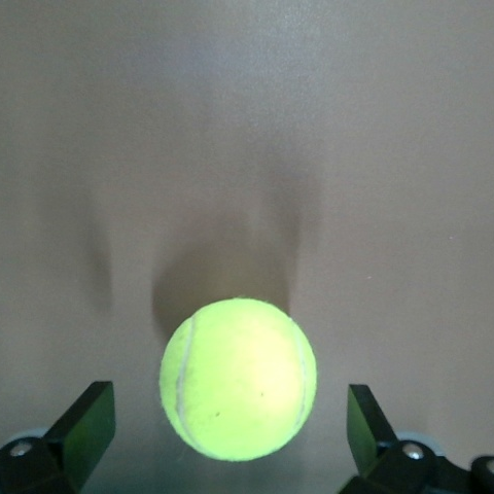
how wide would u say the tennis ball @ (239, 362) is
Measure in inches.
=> 2.4 inches or so.
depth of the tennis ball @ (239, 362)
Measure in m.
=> Roughly 0.142 metres from the viewpoint.
